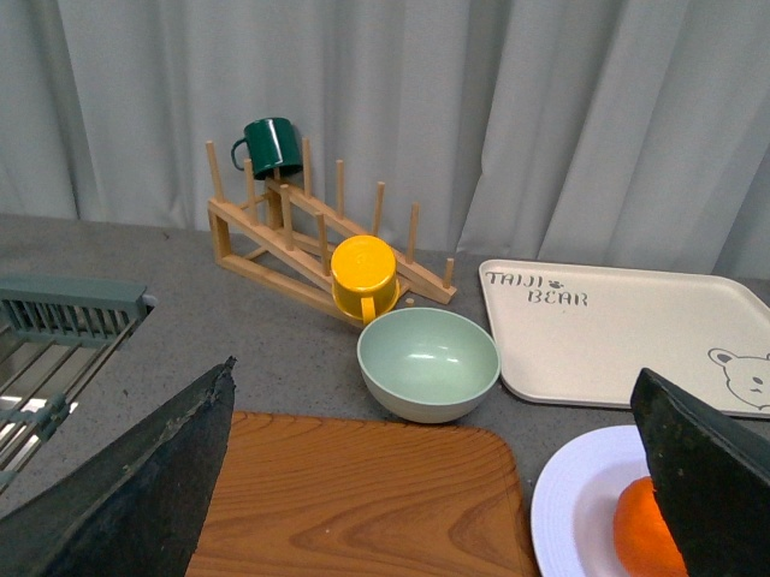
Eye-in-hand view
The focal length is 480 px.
Operator question: how far should I jog the arm left/right and up/down to center on the plate at column 578, row 505? Roughly is fine.
14 centimetres to the right and 26 centimetres down should do it.
How much further along its pointing direction must the tool tip go to reach the level of the plate at column 578, row 505? Roughly is fine.
16 centimetres or so.
